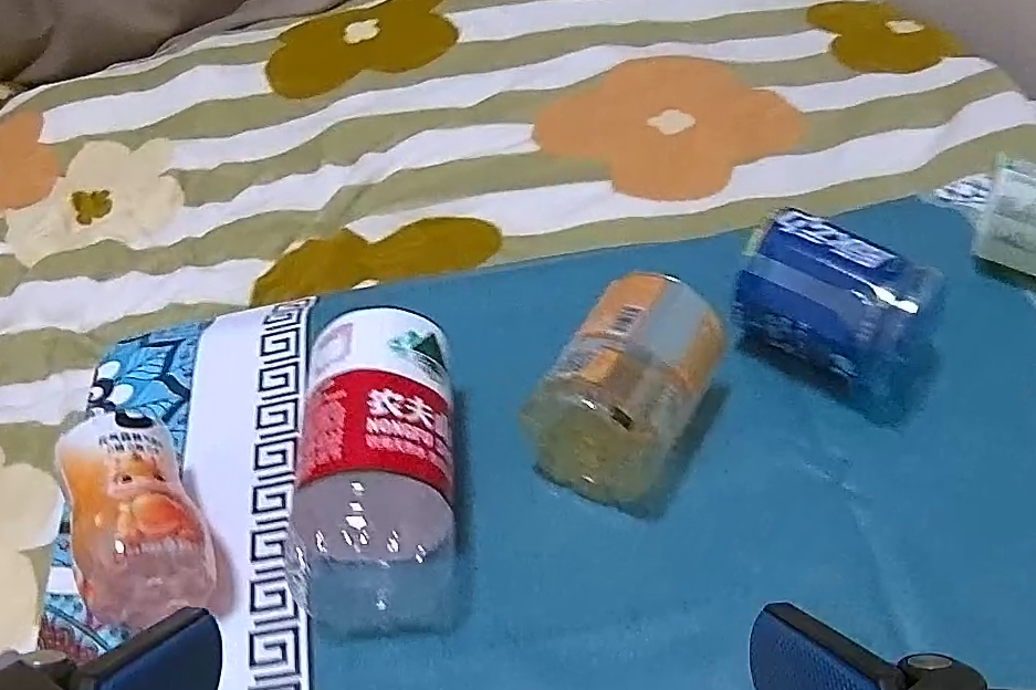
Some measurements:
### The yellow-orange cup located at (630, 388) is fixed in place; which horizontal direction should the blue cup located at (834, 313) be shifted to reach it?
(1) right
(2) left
2

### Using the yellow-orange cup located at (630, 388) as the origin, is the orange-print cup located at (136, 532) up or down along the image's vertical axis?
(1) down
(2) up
1

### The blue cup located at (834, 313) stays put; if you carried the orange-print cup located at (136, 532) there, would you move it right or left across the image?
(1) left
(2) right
2

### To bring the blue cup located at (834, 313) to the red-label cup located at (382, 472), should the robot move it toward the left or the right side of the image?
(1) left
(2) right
1

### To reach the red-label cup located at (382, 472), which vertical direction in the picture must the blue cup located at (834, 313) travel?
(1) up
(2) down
2

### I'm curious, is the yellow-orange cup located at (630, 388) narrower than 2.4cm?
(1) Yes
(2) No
2

